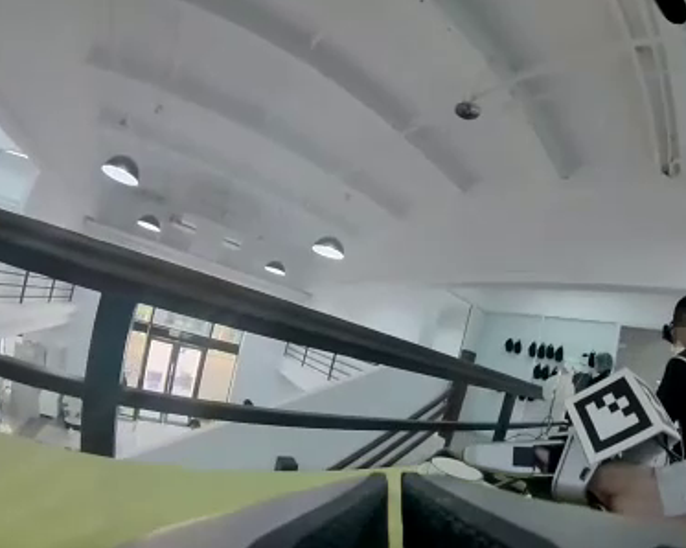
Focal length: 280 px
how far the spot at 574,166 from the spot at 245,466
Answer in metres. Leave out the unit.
4.30
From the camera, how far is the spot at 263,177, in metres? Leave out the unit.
4.69
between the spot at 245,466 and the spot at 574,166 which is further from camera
spot at 574,166
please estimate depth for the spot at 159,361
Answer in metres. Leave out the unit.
5.37
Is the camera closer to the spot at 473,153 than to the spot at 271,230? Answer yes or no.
Yes.
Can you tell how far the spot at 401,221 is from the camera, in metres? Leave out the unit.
4.73
